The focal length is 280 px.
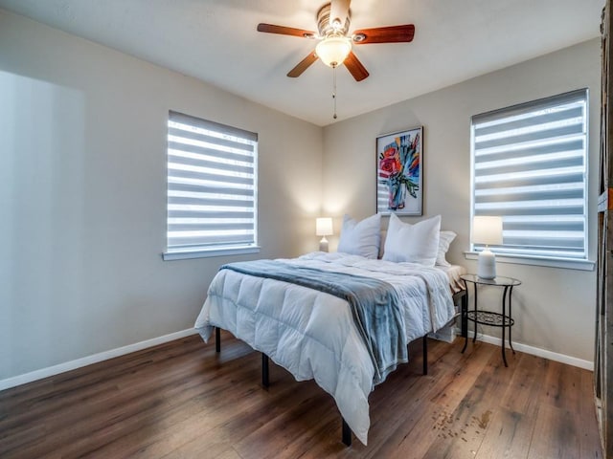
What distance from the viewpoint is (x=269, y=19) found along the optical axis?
2.02 m

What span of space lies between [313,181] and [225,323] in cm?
251

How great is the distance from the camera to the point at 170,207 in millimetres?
2770

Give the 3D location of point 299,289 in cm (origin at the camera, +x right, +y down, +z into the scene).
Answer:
(-5, 38, 179)

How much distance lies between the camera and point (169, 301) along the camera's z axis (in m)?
2.79

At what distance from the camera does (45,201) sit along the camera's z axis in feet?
6.93

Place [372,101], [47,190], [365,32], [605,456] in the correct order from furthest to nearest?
[372,101], [47,190], [365,32], [605,456]

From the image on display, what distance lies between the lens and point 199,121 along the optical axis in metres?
2.94

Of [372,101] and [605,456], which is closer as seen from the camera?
[605,456]

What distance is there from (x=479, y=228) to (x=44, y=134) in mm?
3580

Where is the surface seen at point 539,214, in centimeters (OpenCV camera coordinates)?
(206, -13, 247)

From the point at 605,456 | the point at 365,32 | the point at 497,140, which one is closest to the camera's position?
the point at 605,456

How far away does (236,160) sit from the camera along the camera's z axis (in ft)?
10.7

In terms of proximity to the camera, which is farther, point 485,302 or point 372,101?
point 372,101

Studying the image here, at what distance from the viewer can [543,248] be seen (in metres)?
2.47

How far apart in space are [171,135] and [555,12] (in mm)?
3227

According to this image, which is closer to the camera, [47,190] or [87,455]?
[87,455]

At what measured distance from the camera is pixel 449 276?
253 cm

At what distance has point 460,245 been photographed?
2.94 m

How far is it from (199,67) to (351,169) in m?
2.21

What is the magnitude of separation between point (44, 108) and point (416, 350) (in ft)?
11.9

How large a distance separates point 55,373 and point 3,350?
37 centimetres

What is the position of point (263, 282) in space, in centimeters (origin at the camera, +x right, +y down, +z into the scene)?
(-31, 39, 203)
